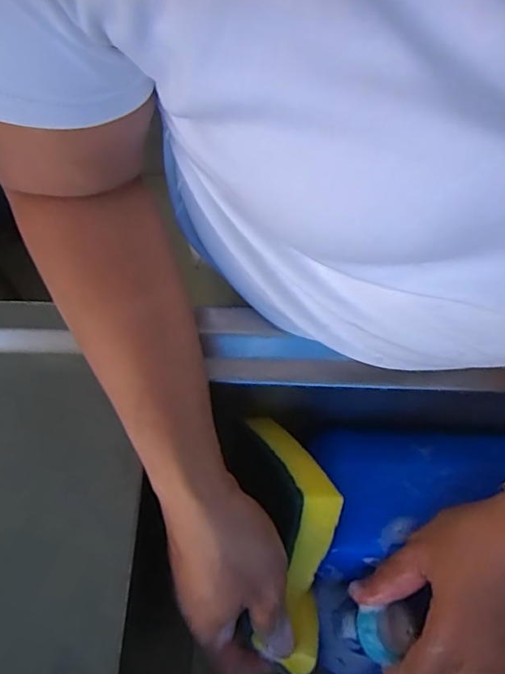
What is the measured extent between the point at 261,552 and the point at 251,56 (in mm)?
258

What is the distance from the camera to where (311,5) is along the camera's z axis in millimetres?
130

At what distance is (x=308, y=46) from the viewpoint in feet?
0.448

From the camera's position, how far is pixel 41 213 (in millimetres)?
292

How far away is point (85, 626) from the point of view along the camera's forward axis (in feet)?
0.983

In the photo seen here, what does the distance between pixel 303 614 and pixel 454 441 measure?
156 millimetres

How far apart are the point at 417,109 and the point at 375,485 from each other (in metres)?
0.287

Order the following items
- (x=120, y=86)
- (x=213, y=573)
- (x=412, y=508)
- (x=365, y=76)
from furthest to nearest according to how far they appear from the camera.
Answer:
1. (x=412, y=508)
2. (x=213, y=573)
3. (x=120, y=86)
4. (x=365, y=76)

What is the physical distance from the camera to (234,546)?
0.962 feet

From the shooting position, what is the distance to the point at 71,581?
12.20 inches

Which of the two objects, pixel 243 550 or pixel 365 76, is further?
pixel 243 550

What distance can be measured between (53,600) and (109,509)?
54 mm

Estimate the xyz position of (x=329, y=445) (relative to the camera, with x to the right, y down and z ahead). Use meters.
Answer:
(0.058, 0.080, 0.405)

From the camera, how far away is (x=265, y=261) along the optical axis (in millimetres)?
295

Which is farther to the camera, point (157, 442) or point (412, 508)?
point (412, 508)

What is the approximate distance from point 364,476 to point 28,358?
0.256 meters

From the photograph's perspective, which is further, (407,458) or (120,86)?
(407,458)

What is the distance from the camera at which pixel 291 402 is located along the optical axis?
418mm

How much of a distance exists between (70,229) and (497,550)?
0.301 m

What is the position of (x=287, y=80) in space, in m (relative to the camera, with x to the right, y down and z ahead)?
(0.010, -0.077, 0.145)

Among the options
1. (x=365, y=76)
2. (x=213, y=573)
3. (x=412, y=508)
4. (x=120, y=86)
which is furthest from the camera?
(x=412, y=508)

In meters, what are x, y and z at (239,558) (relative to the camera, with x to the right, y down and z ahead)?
(-0.008, 0.118, 0.293)

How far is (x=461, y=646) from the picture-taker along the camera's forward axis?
30.6cm
